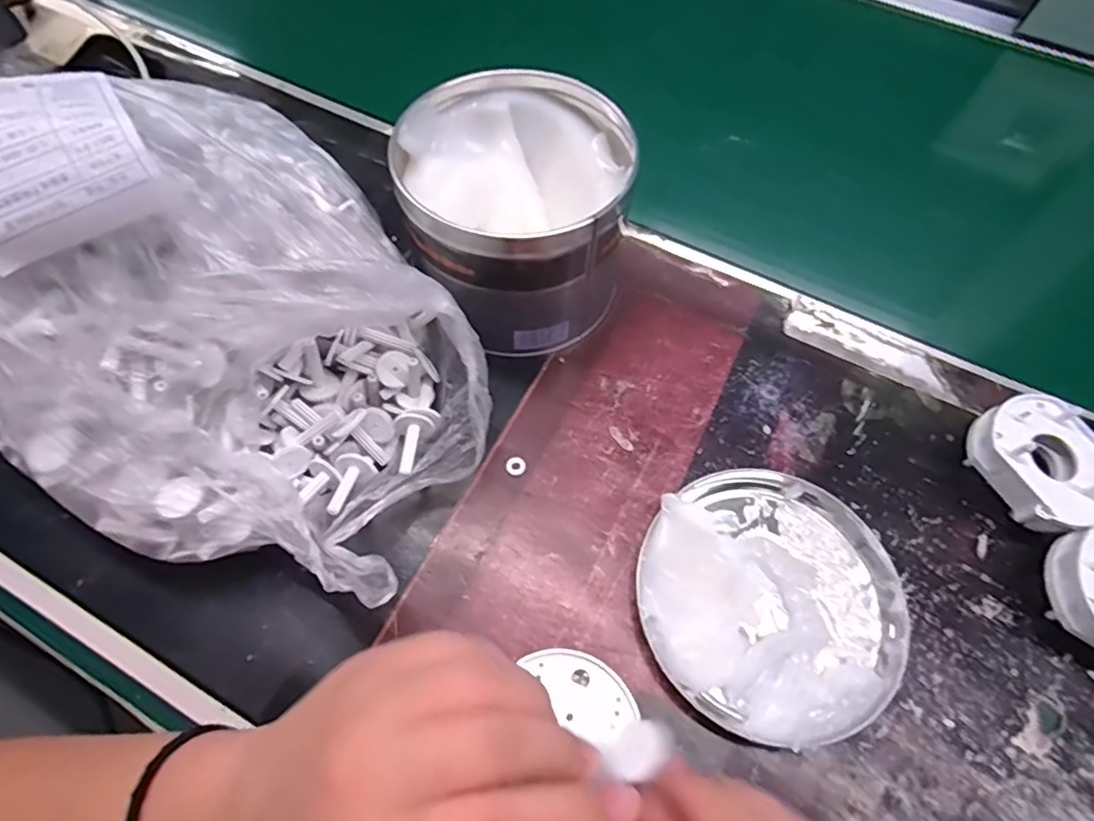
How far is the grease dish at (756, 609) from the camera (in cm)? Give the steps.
Opposite edges: (773, 471), (774, 748)
Actual size ≈ 13.5 cm
Apparent size = sqrt((774 - 773)^2 + (748 - 471)^2) = 277 px
Focal length ≈ 600 px
Distance from the camera = focal length * actual size / apparent size = 600 * 13.5 / 277 = 29.2 cm
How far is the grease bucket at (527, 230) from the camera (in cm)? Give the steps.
Opposite edges: (512, 69), (512, 357)
Actual size ≈ 16.9 cm
Apparent size = 357 - 69 = 288 px
Distance from the camera = focal length * actual size / apparent size = 600 * 16.9 / 288 = 35.2 cm
